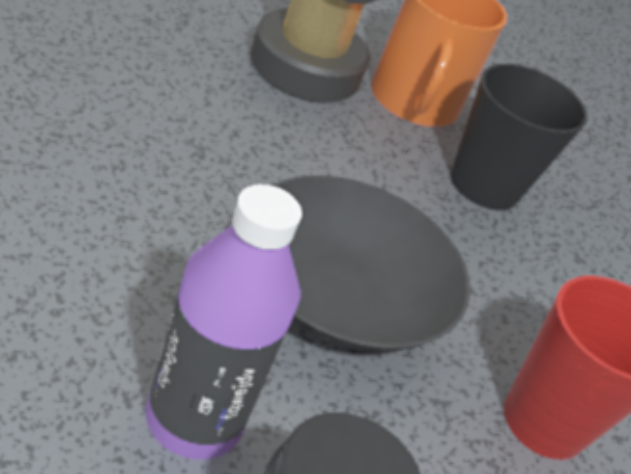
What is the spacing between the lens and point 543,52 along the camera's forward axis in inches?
40.67

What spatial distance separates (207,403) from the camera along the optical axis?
0.482m

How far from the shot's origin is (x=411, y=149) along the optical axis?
0.818 metres

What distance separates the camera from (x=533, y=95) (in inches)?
31.18

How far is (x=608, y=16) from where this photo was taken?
1.159m

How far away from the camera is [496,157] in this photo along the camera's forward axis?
0.746 meters

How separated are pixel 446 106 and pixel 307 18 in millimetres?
150

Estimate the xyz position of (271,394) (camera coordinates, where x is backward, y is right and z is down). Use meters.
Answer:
(-0.569, -0.028, 0.098)

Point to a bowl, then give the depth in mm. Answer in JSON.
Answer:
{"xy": [371, 266], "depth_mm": 680}

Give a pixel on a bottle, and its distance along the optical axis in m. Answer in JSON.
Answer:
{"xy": [226, 328], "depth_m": 0.444}

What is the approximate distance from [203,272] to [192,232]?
8.45 inches

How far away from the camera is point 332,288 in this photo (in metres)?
0.651

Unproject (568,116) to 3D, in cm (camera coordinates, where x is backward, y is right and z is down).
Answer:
(-77.4, 20.7, -9.8)

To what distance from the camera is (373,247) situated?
0.689 meters
